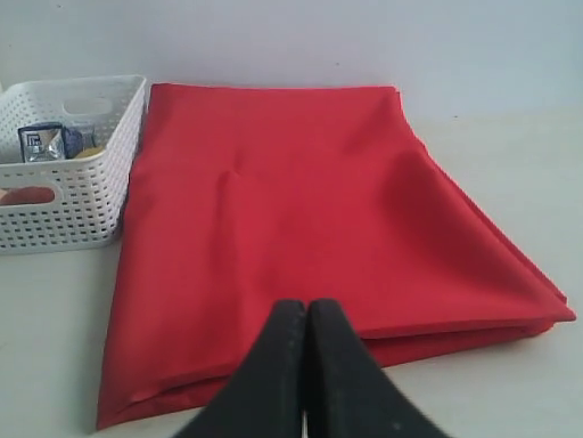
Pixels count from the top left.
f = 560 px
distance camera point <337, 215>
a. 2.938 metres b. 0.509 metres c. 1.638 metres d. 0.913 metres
b. 0.509 metres
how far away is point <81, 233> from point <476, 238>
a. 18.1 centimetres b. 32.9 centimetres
b. 32.9 centimetres
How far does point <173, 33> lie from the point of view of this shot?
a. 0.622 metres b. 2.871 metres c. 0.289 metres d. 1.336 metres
a. 0.622 metres
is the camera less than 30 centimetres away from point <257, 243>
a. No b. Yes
a. No
